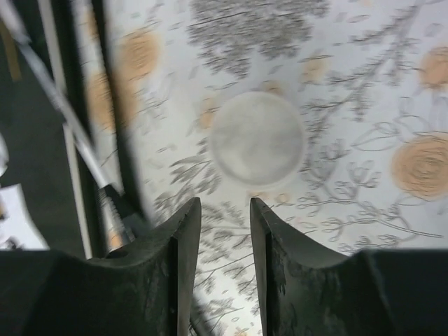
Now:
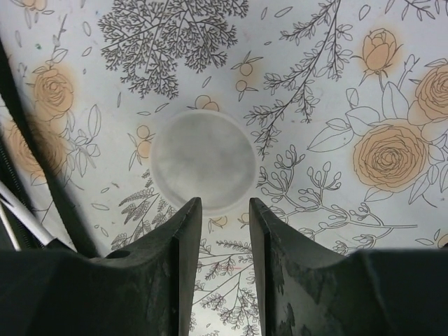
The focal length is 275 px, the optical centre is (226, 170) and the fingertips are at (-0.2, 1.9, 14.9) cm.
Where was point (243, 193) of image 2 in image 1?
[284, 175]
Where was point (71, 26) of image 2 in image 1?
[168, 1]
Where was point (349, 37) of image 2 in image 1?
[413, 50]
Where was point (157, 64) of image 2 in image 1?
[234, 46]
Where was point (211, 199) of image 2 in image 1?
[254, 174]
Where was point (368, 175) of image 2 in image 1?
[405, 180]
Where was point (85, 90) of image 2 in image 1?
[166, 59]
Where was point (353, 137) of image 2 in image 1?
[397, 142]
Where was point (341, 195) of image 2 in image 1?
[375, 194]
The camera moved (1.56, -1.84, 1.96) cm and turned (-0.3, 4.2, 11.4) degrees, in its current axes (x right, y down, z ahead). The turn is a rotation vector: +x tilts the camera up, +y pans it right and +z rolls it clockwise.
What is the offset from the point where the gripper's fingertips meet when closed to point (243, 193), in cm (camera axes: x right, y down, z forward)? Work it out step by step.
Same point in image 1: (284, 175)
Lens distortion: small
Without the rotation = (284, 175) rotated by (0.3, -4.2, -11.4) degrees = (263, 164)
Shift in y = 164 - 193 = -29 px
Pixels from centre = 164 - 170 = -6 px
Depth = (focal length × move down - pixels from centre × move ahead) / shift = (275 × (-1.84) - (-6) × 1.96) / (-29) = (-506 - (-11.76)) / (-29) = -494.24 / (-29) = 17.0 cm
Right of the camera = (x - centre x) × depth / focal length = (243 - 226) × 17.0 / 275 = 1.1 cm
Down from the camera = (y - centre y) × depth / focal length = (193 - 170) × 17.0 / 275 = 1.4 cm
From the fingertips = (right, down, depth) - fingertips = (1.1, 1.4, 17.0) - (-0.2, 1.9, 14.9) = (1.3, -0.5, 2.1) cm
Would closing now pinch that exact spot? no
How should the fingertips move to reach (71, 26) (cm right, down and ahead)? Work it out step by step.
Same point in image 1: (168, 1)
Lens distortion: small
Without the rotation = (168, 1) rotated by (0.3, -4.2, -11.4) degrees = (113, 12)
Shift in x = 113 - 71 = 42 px
Pixels from centre = 113 - 226 = -113 px
Depth = (focal length × move right - pixels from centre × move ahead) / shift = (275 × 1.56 - (-113) × 1.96) / 42 = (429 - (-221.48)) / 42 = 650.48 / 42 = 15.5 cm
Right of the camera ≈ -8.9 cm
Down from the camera ≈ -8.3 cm
From the fingertips = (right, down, depth) - fingertips = (-8.9, -8.3, 15.5) - (-0.2, 1.9, 14.9) = (-8.7, -10.2, 0.6) cm
Would closing now pinch that exact spot? no
